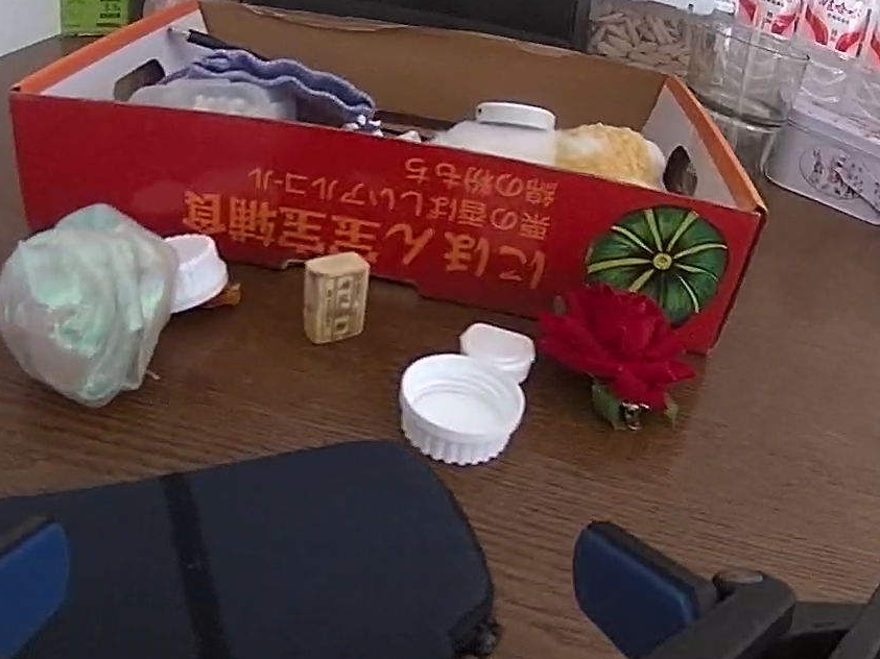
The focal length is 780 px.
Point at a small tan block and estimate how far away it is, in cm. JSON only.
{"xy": [336, 299], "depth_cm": 29.3}
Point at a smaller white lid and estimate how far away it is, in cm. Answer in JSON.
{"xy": [498, 348], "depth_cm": 28.7}
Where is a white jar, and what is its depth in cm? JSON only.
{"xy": [503, 132], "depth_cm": 36.6}
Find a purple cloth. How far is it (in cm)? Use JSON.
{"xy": [279, 80], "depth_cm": 35.1}
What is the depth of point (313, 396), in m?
0.276
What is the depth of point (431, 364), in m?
0.270
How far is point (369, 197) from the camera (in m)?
0.310
